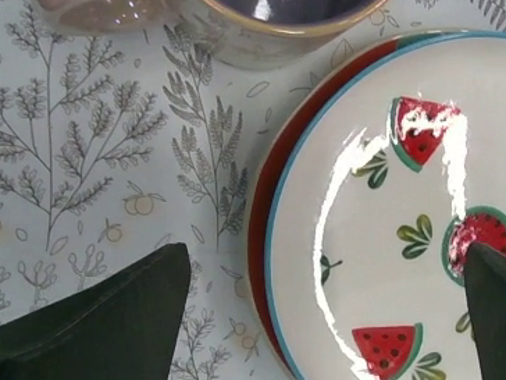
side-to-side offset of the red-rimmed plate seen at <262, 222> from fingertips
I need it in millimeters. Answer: 30 mm to the left.
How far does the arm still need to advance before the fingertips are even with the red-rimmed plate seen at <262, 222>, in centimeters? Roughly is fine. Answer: 7 cm.
